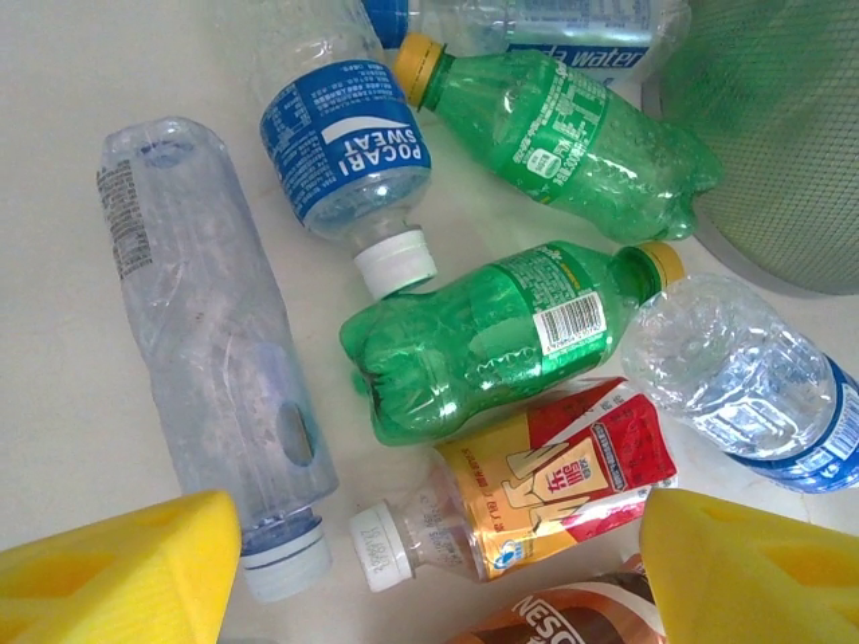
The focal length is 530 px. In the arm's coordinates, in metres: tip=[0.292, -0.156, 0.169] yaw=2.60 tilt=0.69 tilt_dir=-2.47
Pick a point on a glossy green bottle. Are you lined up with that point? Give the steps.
Glossy green bottle: at (497, 337)
Spot straight below the gripper: (347, 462)
Error right in the picture ≈ 0.051 m
Error up in the picture ≈ 0.049 m
Picture right, in the arm's axes = (cos(yaw), sin(yaw)) = (cos(2.60), sin(2.60)) = (-0.857, 0.516)
Picture up, in the arm's axes = (-sin(yaw), cos(yaw)) = (-0.516, -0.857)
Move = error right · picture right + error up · picture up = 0.051 · (-0.857, 0.516) + 0.049 · (-0.516, -0.857) = (-0.069, -0.016) m
Target = tip + move = (0.292, -0.156) + (-0.069, -0.016) = (0.223, -0.172) m
Distance to move = √((-0.069)² + (-0.016)²) = 0.071 m
Lined up (within 0.02 m)? 0.071 ≥ 0.02, so no
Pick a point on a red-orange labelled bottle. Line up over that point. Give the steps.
Red-orange labelled bottle: at (564, 475)
Spot straight below the gripper: (347, 462)
Error right in the picture ≈ 0.076 m
Error up in the picture ≈ -0.003 m
Picture right, in the arm's axes = (cos(yaw), sin(yaw)) = (cos(2.60), sin(2.60)) = (-0.857, 0.516)
Picture up, in the arm's axes = (-sin(yaw), cos(yaw)) = (-0.516, -0.857)
Move = error right · picture right + error up · picture up = 0.076 · (-0.857, 0.516) + (-0.003) · (-0.516, -0.857) = (-0.064, 0.042) m
Target = tip + move = (0.292, -0.156) + (-0.064, 0.042) = (0.228, -0.114) m
Distance to move = √((-0.064)² + 0.042²) = 0.077 m
Lined up before the move (within 0.02 m)? 0.077 ≥ 0.02, so no
